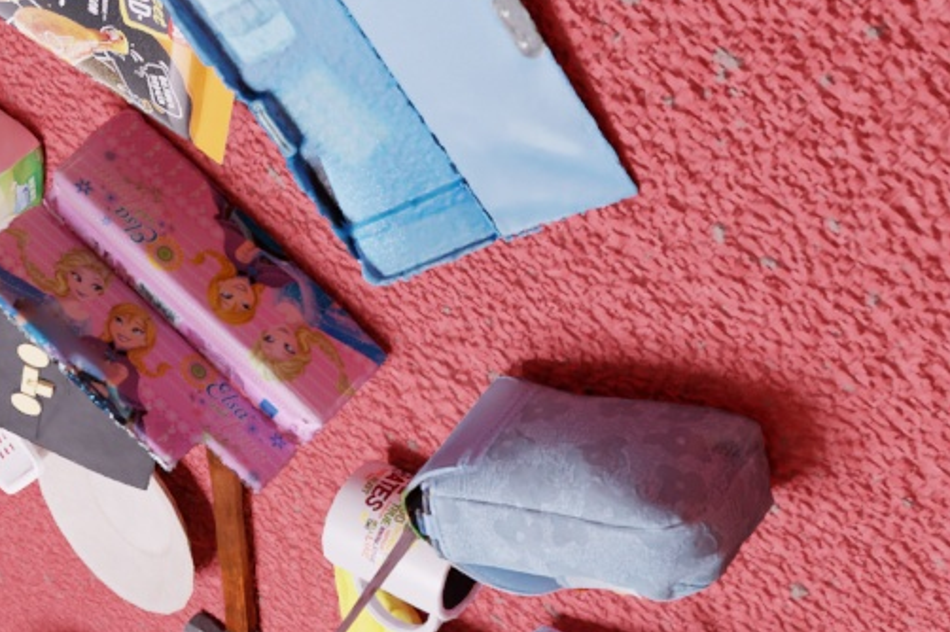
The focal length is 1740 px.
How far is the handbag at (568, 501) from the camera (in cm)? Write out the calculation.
Edges: (419, 468), (761, 520)
Actual size ~ 19.0 cm
Apparent size = sqrt((761 - 419)**2 + (520 - 468)**2) = 346 px
Distance from the camera = focal length * actual size / apparent size = 1740 * 19.0 / 346 = 95.5 cm
